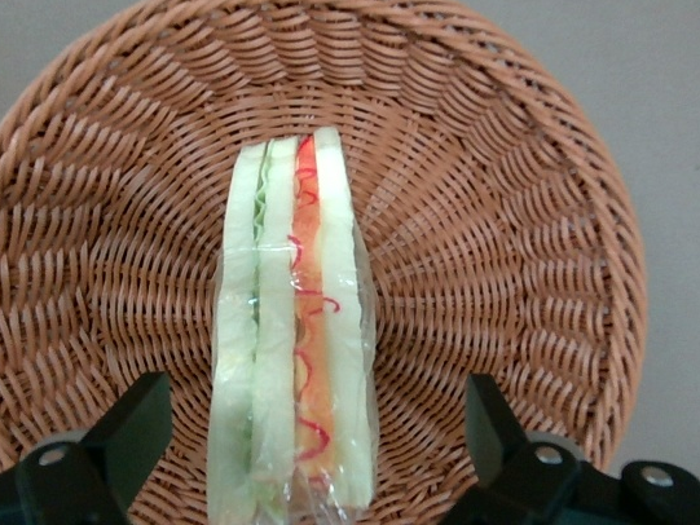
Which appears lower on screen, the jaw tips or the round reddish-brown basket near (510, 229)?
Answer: The jaw tips are lower in the image.
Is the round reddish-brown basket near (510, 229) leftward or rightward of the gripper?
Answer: To line up with the round reddish-brown basket near (510, 229), the gripper must shift right.
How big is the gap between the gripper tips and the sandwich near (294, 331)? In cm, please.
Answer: Straight-line range from the fingertips to the sandwich near (294, 331): 2 centimetres.
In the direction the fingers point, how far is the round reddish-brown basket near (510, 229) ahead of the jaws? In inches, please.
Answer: Looking down the gripper's axis, the fingertips are behind the round reddish-brown basket near (510, 229) by 4 inches.
